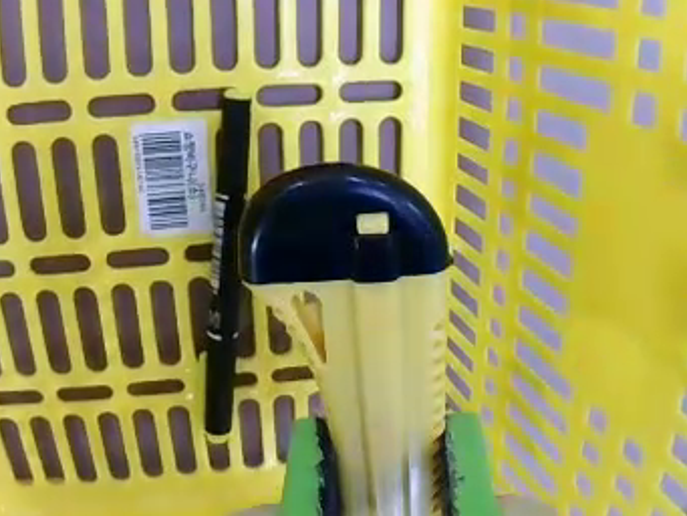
- How far does the camera sit from the yellow utility knife at pixel column 365, row 357?
- Approximately 12.5 cm
- Can you tell how far the basket floor at pixel column 85, row 53 is from the camera?
- Approximately 21.8 cm
- Which one is farther, camera-wise: the spot at column 575, row 236 or the barcode sticker at pixel column 174, row 174?
- The barcode sticker at pixel column 174, row 174
- Say the depth of the slim black pen at pixel column 220, row 265.
- Approximately 24.8 cm
- Would you say the spot at column 19, row 329 sits under 40 cm away from the camera?
- Yes
- Say the depth of the spot at column 127, row 176.
- Approximately 23.6 cm
- Compare the spot at column 589, row 432 with the spot at column 307, row 156: which one is closer to the camera?
- The spot at column 589, row 432
- Does the spot at column 127, row 345 or the spot at column 275, row 267 sit farther from the camera?
- The spot at column 127, row 345
